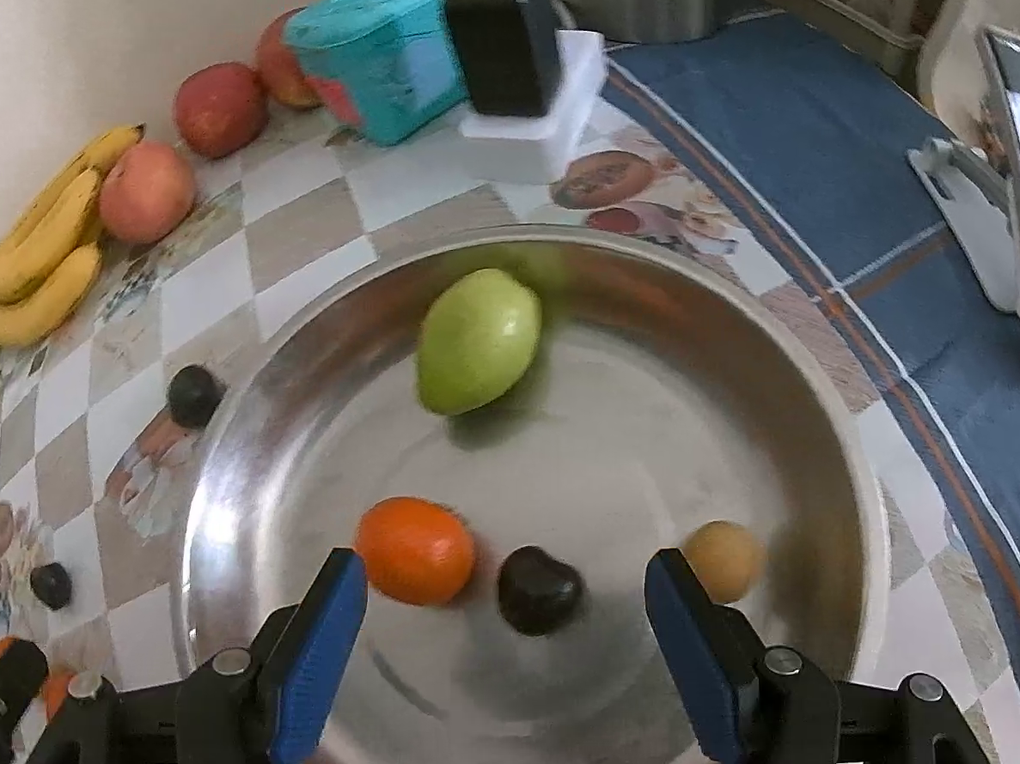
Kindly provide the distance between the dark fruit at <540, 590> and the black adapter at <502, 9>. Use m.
around 0.212 m
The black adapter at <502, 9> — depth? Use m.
around 0.160 m
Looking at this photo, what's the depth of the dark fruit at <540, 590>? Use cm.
around 14.8 cm
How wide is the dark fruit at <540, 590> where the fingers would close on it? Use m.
around 0.025 m
